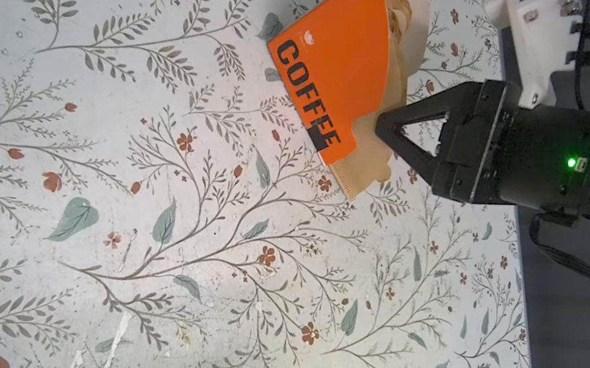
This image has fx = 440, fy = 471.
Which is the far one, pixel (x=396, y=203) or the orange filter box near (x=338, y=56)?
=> Pixel (x=396, y=203)
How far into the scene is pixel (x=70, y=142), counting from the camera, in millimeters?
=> Approx. 279 millimeters
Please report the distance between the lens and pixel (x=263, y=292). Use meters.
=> Approx. 0.352 meters
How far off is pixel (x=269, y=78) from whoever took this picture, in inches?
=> Approx. 15.5 inches
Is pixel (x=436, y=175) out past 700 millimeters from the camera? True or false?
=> False
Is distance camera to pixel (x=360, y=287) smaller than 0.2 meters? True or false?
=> False
